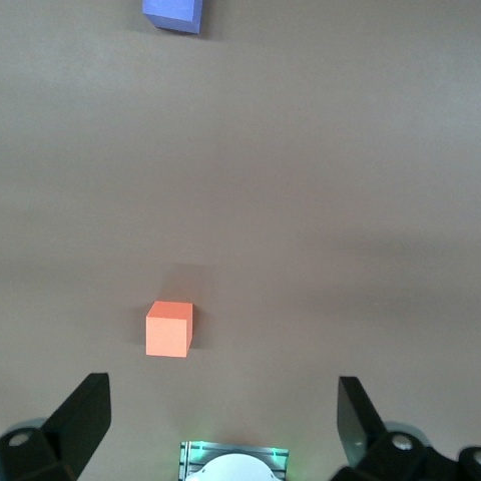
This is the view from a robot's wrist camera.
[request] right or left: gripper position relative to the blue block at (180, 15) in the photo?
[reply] Right
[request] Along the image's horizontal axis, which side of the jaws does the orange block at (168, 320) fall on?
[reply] Left
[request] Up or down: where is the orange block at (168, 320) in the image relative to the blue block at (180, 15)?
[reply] Down
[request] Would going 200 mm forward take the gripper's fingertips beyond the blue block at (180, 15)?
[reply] Nope
